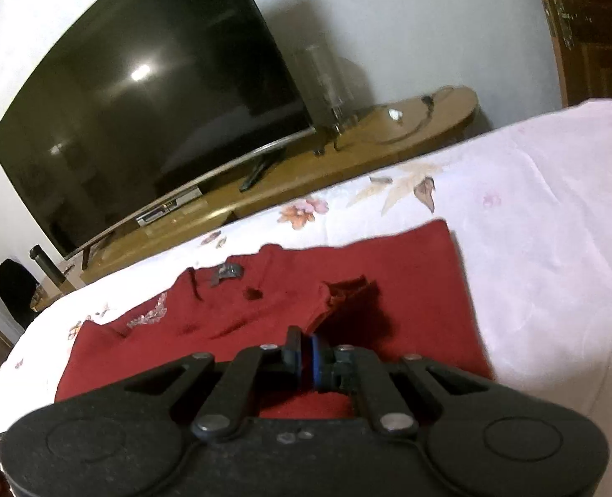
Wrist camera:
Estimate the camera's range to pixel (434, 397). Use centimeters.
approximately 6.4 cm
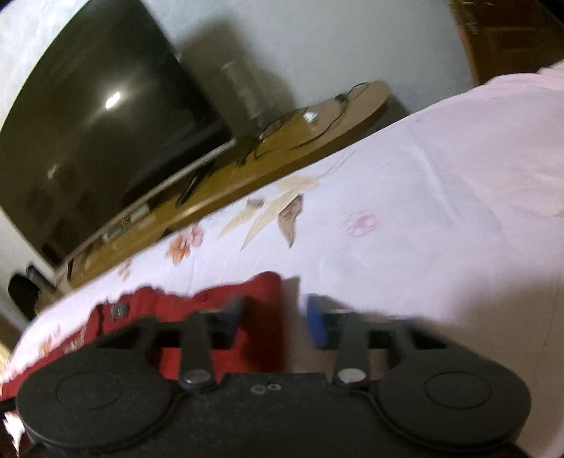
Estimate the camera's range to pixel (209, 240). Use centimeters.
approximately 31.1 cm
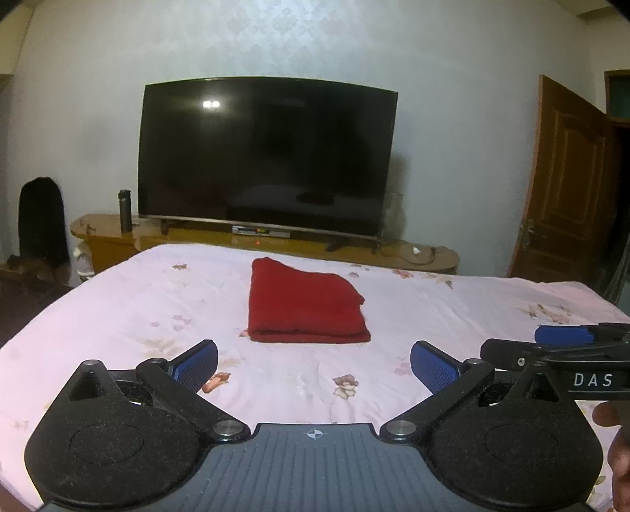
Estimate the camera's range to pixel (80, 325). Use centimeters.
approximately 41.9 cm
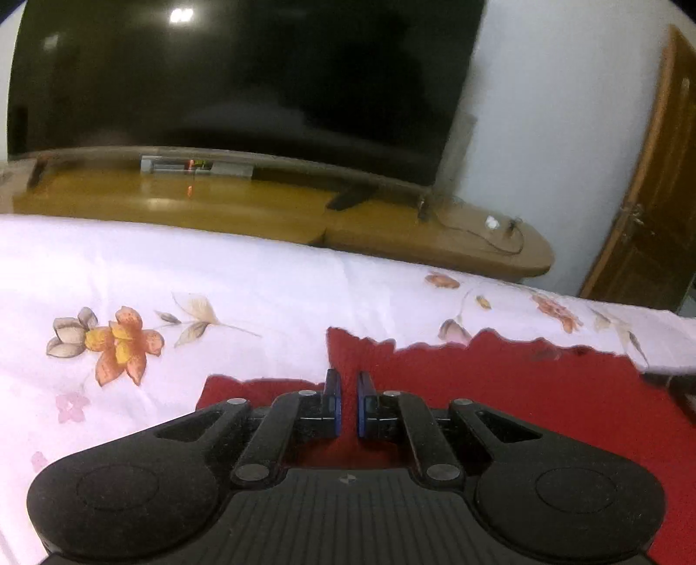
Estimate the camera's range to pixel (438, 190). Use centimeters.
approximately 84.0 cm
